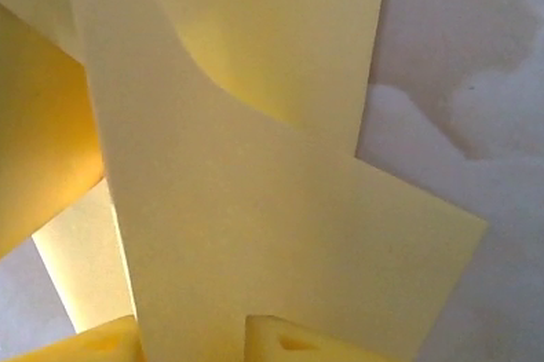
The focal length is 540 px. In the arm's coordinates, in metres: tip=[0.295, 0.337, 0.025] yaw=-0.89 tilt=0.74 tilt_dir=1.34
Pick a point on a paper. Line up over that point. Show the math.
Paper: at (225, 215)
Going straight down, the gripper lands at: (200, 342)
Error right in the picture ≈ 0.002 m
Error up in the picture ≈ 0.022 m
Picture right, in the arm's axes = (cos(yaw), sin(yaw)) = (cos(-0.89), sin(-0.89)) = (0.629, -0.777)
Picture up, in the arm's axes = (-sin(yaw), cos(yaw)) = (0.777, 0.629)
Move = error right · picture right + error up · picture up = 0.002 · (0.629, -0.777) + 0.022 · (0.777, 0.629) = (0.018, 0.012) m
Goal = tip + move = (0.295, 0.337) + (0.018, 0.012) = (0.313, 0.349) m
Distance to move = √(0.018² + 0.012²) = 0.022 m
Lined up before the move (within 0.02 m)? 0.022 ≥ 0.02, so no
